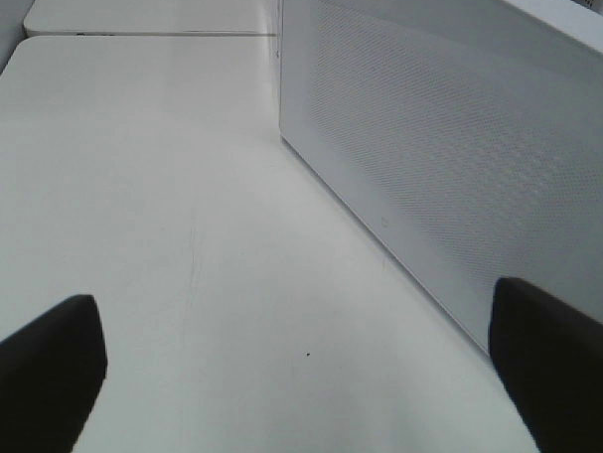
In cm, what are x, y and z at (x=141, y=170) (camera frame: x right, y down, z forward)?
(-16.8, -5.9, 51.3)

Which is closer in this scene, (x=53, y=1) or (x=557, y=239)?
(x=557, y=239)

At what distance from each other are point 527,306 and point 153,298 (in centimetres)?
35.8

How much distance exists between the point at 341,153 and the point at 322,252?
0.094m

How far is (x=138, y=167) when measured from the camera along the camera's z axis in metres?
0.516

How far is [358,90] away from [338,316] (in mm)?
185

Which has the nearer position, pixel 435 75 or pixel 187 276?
pixel 435 75

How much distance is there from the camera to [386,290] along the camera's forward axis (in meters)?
0.428

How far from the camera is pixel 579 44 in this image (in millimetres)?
224

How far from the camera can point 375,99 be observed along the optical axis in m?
0.376

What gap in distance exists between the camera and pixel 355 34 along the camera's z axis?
0.364 meters

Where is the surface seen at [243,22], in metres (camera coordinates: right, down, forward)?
(-0.085, -0.303, 0.716)

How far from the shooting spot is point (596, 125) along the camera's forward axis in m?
0.236

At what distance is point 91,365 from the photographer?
0.380 ft

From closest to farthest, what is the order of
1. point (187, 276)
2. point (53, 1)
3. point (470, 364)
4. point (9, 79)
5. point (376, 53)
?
point (376, 53) → point (470, 364) → point (187, 276) → point (9, 79) → point (53, 1)

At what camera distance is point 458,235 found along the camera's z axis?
1.182 ft

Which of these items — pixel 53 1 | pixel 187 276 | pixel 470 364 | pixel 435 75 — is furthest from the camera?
pixel 53 1

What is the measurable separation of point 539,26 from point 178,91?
46.0 cm

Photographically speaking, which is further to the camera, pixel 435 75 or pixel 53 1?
pixel 53 1

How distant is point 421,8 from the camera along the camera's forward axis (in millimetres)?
298

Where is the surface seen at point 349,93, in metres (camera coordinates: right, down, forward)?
(0.040, -0.110, 0.402)

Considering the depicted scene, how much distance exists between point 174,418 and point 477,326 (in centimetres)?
23.8

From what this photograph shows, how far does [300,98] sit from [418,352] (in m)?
0.255
